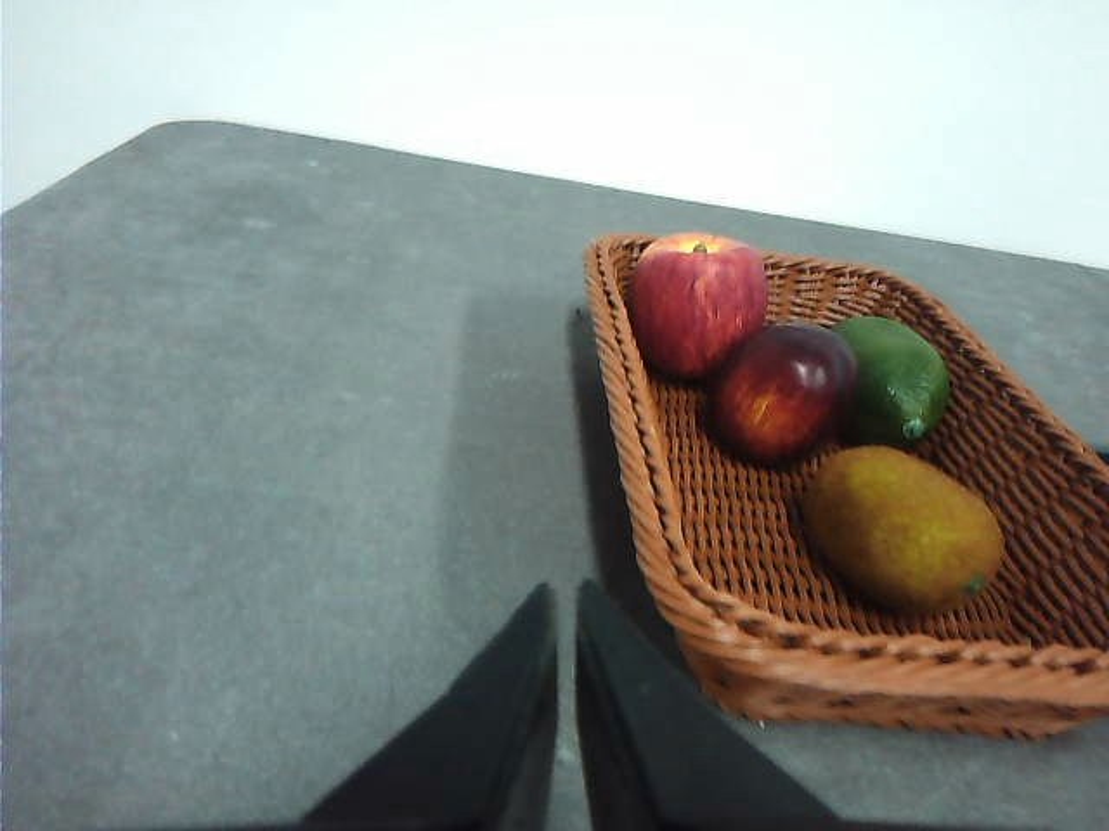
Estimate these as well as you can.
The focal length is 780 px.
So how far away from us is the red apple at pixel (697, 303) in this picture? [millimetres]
That's 371mm.
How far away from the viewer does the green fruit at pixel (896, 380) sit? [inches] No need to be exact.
It's 14in away.
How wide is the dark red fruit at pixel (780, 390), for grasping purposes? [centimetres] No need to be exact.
Around 7cm, I'd say.
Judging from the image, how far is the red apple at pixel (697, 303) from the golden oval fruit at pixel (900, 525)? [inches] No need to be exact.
Just about 6in.
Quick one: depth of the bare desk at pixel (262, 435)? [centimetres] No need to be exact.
Its depth is about 33cm.
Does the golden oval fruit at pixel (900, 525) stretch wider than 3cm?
Yes.
